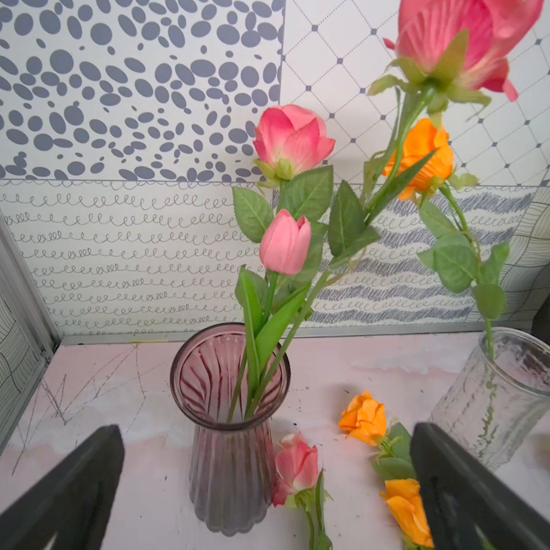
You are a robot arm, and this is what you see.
Suppose a half-photo thumbnail must include the orange tulip at (362,422). Which half, left or right, should it show? -> right
After a vertical cut through the gripper's center, which piece, left or right, should I keep to get rid of the orange tulip at (362,422)? -> left
